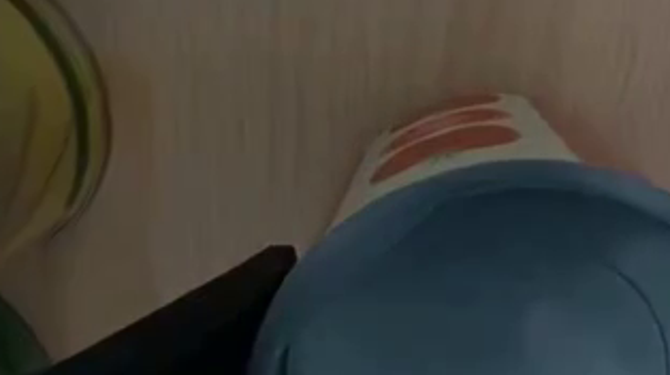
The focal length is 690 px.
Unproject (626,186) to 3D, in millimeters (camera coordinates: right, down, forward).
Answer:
(31, 0, 70)

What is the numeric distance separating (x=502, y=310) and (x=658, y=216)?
0.026 metres

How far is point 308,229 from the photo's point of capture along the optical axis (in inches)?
5.92

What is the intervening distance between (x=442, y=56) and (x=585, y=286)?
0.063 metres

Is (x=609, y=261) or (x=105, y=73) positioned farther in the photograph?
(x=105, y=73)

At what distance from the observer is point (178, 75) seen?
0.145 m

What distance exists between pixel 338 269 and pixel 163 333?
0.065ft

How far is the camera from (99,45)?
0.146 metres

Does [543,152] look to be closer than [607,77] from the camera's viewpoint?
Yes

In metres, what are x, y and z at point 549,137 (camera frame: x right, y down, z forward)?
(0.030, -0.007, 0.094)

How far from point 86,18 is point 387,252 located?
0.090 metres

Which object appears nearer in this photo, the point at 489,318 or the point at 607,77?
the point at 489,318

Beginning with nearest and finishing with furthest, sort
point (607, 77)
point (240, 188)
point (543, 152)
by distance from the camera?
point (543, 152) < point (607, 77) < point (240, 188)

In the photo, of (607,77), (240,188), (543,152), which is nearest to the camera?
(543,152)

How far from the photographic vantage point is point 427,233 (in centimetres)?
8.6

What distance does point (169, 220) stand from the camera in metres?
0.155

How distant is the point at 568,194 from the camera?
0.260ft

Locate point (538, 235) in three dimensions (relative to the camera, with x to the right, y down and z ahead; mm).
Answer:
(25, 6, 83)

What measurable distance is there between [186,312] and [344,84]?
0.068 metres

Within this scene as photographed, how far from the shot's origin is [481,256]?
86 mm

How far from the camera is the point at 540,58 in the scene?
0.426ft

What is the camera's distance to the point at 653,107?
0.422ft

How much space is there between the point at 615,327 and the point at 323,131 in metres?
0.075
